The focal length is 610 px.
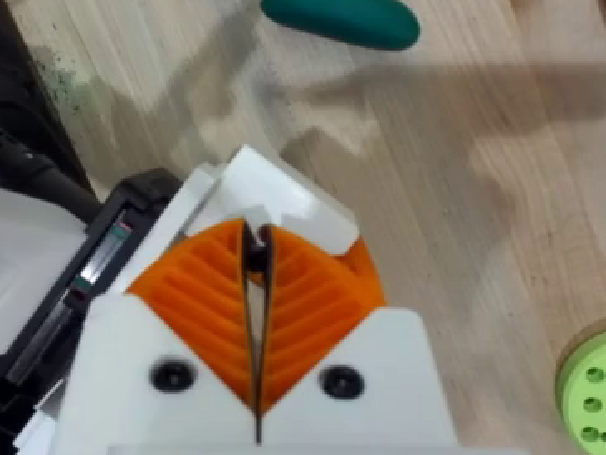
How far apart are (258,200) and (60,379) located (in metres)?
0.107

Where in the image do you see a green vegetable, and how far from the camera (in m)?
(339, 10), 0.335 m

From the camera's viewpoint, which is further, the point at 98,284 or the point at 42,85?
the point at 42,85

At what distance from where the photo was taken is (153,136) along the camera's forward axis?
39.7 centimetres

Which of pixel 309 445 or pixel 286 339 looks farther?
pixel 286 339

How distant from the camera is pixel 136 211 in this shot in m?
0.210

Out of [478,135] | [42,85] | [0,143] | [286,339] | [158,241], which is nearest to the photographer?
[286,339]

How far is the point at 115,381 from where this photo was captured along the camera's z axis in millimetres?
114

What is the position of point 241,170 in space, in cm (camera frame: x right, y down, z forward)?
(-2.2, -2.0, 21.3)

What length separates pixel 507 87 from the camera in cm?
36.0

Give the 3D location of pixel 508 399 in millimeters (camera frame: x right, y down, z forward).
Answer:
(129, 109, 401)

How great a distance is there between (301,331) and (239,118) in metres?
0.271

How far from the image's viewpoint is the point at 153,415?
108 mm

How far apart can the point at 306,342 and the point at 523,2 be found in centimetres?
29.1

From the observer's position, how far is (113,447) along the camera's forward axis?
3.93 inches

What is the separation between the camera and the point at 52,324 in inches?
8.42

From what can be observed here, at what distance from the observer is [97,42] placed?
389 mm

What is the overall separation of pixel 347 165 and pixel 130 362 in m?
0.280
